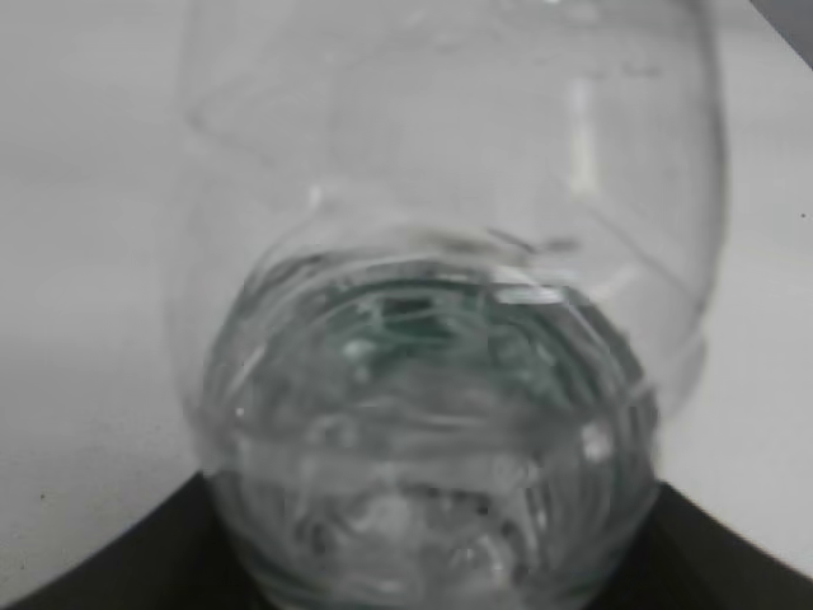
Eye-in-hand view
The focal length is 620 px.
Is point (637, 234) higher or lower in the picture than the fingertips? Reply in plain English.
In the picture, point (637, 234) appears higher than the fingertips.
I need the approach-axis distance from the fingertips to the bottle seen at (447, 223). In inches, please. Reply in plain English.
Only counting the approach direction, the bottle is forward of the fingertip plane by 7.3 inches.
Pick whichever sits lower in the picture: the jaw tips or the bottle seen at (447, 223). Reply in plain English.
The jaw tips are lower in the picture.
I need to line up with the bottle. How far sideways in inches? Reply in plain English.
The left/right gap between the gripper fingers and the bottle measures 0.6 inches to the right.
